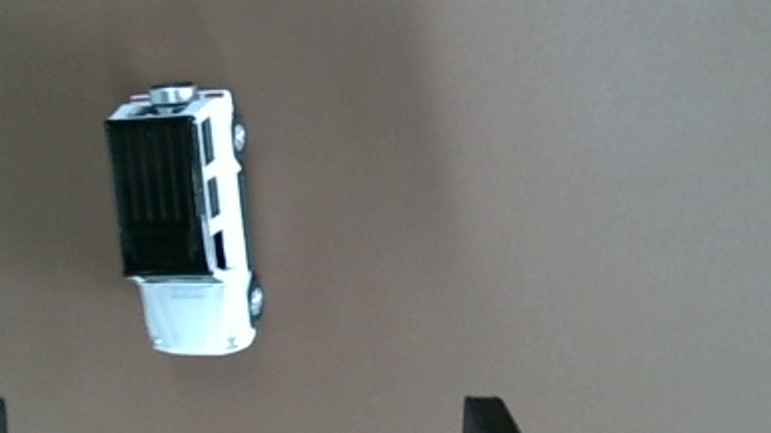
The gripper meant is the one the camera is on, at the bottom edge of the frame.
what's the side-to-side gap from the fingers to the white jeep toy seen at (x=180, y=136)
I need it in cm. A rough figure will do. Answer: Laterally, the white jeep toy seen at (x=180, y=136) lies away from the gripper tips by 3 centimeters to the left.
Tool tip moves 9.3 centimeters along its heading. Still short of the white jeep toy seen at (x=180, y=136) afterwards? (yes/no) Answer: Yes
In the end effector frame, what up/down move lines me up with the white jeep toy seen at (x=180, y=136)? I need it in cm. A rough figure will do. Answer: In the wrist camera image, the vertical offset of the white jeep toy seen at (x=180, y=136) from the gripper's pointing line is 4 centimeters up.
